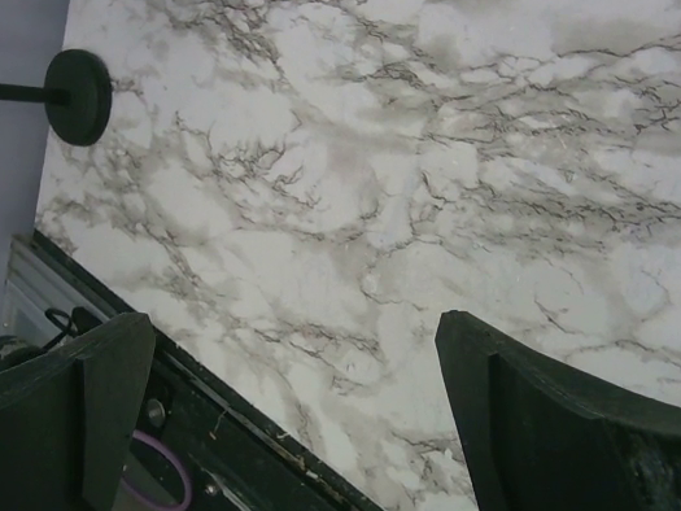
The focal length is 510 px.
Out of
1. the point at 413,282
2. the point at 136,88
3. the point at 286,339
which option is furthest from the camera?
the point at 136,88

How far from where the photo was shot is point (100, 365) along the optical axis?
11.0 cm

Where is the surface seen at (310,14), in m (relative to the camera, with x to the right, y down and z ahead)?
(-0.024, -0.192, 0.405)

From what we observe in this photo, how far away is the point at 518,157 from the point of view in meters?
0.323

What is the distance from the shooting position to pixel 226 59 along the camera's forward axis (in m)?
0.459

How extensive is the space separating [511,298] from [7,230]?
0.692 metres

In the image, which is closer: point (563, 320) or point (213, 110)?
point (563, 320)

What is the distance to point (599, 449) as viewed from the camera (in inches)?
2.65

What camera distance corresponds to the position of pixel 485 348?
0.110 meters

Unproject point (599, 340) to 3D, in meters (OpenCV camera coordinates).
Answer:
(0.151, 0.050, 0.303)

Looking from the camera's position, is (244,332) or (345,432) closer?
(345,432)

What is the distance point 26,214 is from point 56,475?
74.3 cm

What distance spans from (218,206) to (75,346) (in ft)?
1.228

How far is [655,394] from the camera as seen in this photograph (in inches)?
11.36

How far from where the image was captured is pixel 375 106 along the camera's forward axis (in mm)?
376

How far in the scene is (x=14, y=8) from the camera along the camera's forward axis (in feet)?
1.954

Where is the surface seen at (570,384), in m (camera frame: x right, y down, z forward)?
(0.039, 0.022, 0.089)

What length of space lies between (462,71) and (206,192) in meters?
0.259

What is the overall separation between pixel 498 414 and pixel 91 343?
88 mm

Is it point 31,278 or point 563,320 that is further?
point 31,278

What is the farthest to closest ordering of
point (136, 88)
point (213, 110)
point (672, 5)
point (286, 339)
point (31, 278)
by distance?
point (31, 278)
point (136, 88)
point (213, 110)
point (286, 339)
point (672, 5)

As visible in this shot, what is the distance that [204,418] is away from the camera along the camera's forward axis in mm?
500

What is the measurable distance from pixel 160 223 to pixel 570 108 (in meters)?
0.393
